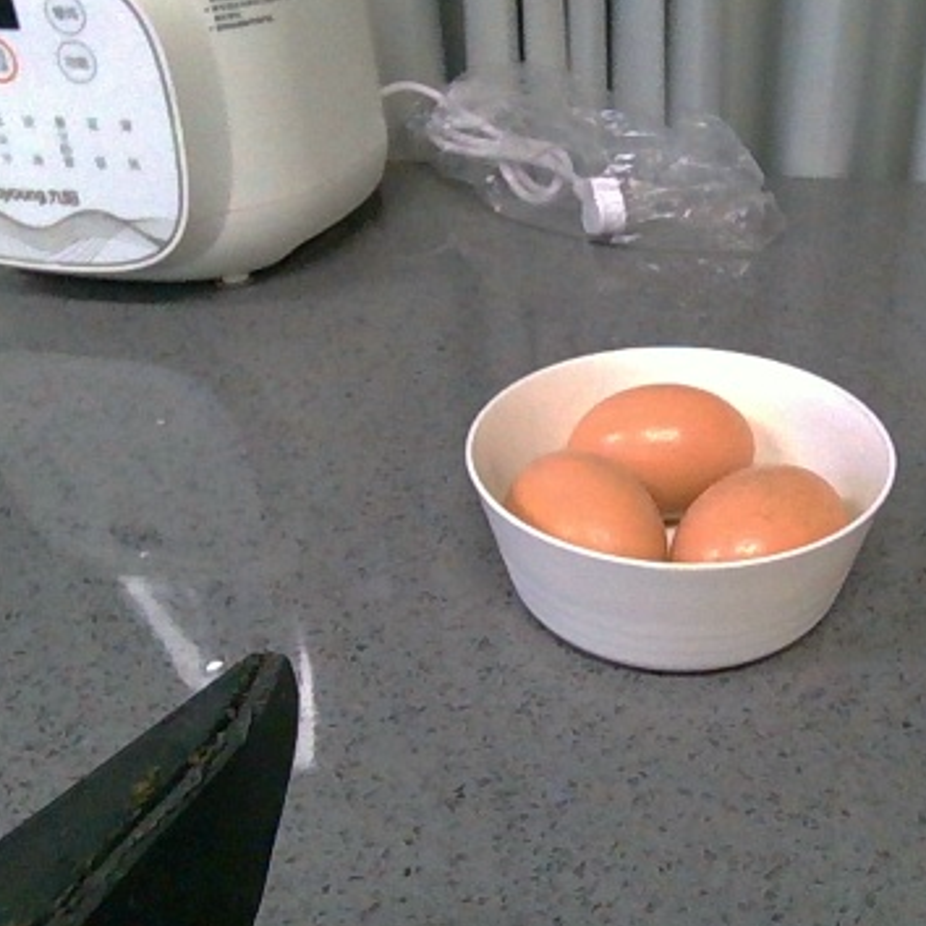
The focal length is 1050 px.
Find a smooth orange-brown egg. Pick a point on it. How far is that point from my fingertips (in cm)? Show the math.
Where the fingertips would meet: at (698, 688), depth ≈ 10.0 cm
Smooth orange-brown egg: at (767, 508), depth ≈ 26.7 cm
Ahead = object depth - fingertip depth = 26.7 - 10.0 = 16.7 cm
Right of the fingertips ≈ 3.1 cm
Down from the fingertips ≈ -0.9 cm
Distance = sqrt(ahead^2 + right^2 + down^2) = sqrt(16.7^2 + 3.1^2 + (-0.9)^2) = 17.0 cm
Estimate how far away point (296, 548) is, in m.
0.326
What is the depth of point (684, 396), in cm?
31.6
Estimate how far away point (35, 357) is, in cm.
44.0
